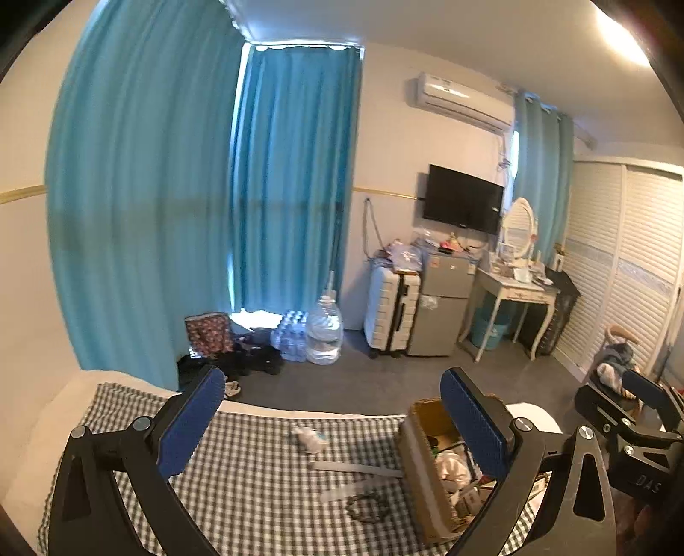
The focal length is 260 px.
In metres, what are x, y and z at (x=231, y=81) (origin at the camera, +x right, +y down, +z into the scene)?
(-0.726, -1.543, 1.350)

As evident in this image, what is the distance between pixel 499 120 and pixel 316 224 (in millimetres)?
1793

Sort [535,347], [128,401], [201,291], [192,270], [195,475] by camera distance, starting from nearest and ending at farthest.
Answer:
[195,475], [128,401], [192,270], [201,291], [535,347]

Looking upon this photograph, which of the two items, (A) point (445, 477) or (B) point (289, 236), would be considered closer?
(A) point (445, 477)

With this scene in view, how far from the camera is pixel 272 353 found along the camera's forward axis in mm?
1676

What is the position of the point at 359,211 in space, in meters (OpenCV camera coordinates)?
(0.210, -0.616, 1.912)

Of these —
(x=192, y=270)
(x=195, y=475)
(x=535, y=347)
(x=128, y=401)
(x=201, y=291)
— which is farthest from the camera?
(x=535, y=347)

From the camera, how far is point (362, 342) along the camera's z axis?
2.056 metres

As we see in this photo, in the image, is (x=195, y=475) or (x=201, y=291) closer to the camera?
(x=195, y=475)

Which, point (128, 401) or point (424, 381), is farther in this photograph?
point (424, 381)

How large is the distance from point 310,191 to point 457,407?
6.564ft

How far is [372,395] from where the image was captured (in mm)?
1509

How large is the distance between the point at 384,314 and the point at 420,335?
33.5 centimetres

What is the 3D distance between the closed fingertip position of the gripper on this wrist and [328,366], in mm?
1673

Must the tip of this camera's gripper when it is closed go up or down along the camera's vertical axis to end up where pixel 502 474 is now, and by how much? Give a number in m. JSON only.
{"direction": "down", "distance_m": 0.019}

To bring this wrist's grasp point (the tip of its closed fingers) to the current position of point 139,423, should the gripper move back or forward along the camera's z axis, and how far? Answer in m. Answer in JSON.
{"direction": "back", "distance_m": 0.071}

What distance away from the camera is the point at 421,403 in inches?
18.29

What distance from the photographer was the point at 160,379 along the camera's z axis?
1.073 m

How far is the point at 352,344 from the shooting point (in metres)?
2.015

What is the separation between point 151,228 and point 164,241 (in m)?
0.180

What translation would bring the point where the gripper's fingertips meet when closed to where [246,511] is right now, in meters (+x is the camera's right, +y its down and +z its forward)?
(-0.157, 0.367, 0.211)

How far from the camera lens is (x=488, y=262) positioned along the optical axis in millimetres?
1831

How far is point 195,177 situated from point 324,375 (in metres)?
1.478

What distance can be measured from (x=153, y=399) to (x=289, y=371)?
1.156 metres

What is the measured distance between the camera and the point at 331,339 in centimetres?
167.0

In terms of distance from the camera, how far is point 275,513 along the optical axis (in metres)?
0.351

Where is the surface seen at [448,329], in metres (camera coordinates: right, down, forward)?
(0.864, 0.270, 1.815)
